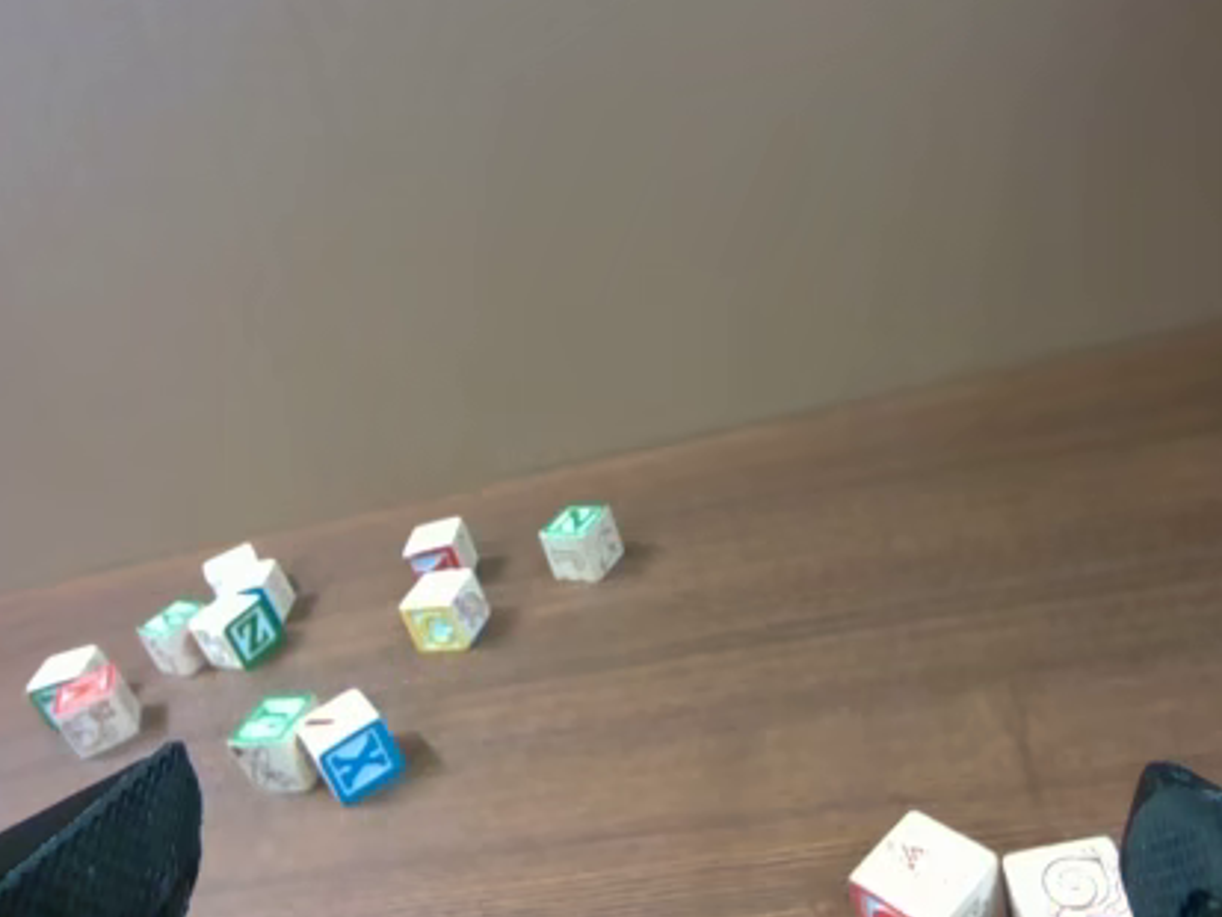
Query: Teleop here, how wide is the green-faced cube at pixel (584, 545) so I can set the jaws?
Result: 3.9 cm.
